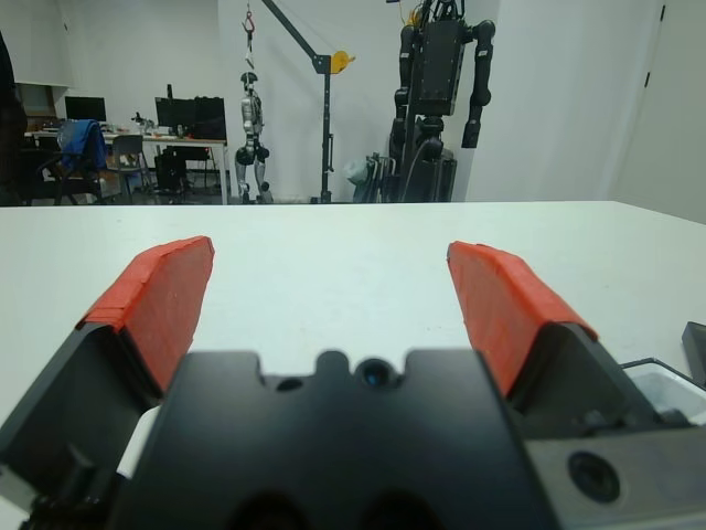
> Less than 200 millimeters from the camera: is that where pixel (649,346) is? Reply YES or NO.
NO
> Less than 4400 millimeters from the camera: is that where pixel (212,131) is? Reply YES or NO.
YES
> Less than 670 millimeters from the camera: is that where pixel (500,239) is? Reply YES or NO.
YES
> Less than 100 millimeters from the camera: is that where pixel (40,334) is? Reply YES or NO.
NO
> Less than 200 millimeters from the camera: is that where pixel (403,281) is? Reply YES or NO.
NO
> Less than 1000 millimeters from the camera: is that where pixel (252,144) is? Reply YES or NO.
NO
